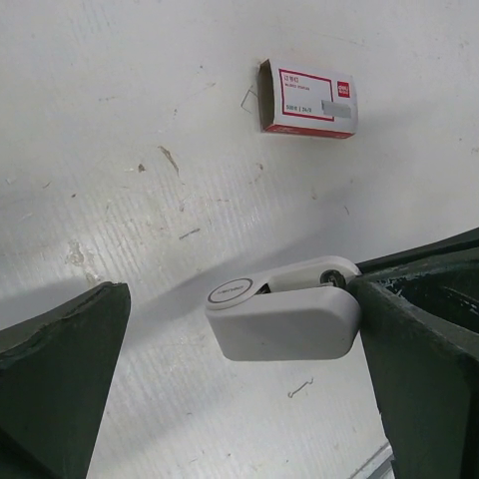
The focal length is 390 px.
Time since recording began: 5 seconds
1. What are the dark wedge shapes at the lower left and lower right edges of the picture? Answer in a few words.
The gripper's fingers
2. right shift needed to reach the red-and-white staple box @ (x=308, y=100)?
yes
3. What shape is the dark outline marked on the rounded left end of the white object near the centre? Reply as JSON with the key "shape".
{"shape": "oval"}
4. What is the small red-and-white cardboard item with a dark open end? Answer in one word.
Box
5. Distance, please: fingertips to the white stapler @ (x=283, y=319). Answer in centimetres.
2.0 centimeters
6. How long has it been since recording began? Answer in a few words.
5 seconds
